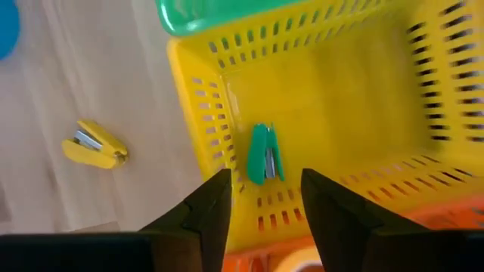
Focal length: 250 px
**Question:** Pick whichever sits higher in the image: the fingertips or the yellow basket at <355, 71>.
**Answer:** In the image, the yellow basket at <355, 71> appears higher than the fingertips.

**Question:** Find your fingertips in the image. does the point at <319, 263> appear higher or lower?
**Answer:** In the image, the point at <319, 263> appears lower than the fingertips.

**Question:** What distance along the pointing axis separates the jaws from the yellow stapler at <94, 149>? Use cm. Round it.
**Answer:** The yellow stapler at <94, 149> is 6 centimetres ahead.

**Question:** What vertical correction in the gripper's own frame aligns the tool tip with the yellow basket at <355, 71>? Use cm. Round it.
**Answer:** Move the gripper 4 centimetres up.

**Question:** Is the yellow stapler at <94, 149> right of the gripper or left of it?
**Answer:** Left!

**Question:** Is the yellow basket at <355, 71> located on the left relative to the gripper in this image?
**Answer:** Nope.

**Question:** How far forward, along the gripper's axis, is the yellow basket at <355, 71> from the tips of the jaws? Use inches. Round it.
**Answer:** About 3 inches.

